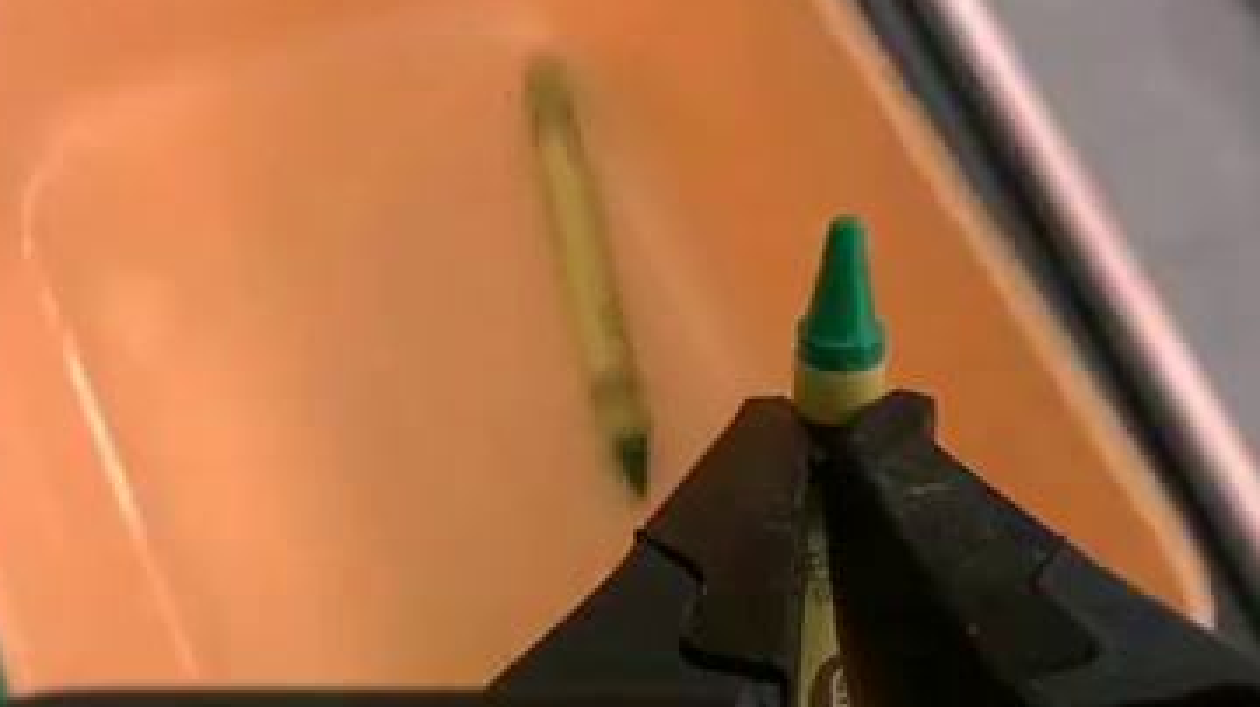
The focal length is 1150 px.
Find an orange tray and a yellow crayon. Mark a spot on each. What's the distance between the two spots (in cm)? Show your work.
Orange tray: pixel (141, 82), depth ~ 22.1 cm
Yellow crayon: pixel (568, 183), depth ~ 23.3 cm
Gap across the image ~ 8.3 cm
Depth gap = 23.3 - 22.1 = 1.2 cm
Straight-line distance = sqrt(gap across the image**2 + depth gap**2) = sqrt(8.3**2 + 1.2**2) = 8.4 cm
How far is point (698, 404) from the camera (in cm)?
22.6
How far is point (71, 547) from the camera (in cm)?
17.1
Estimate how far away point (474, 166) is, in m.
0.235
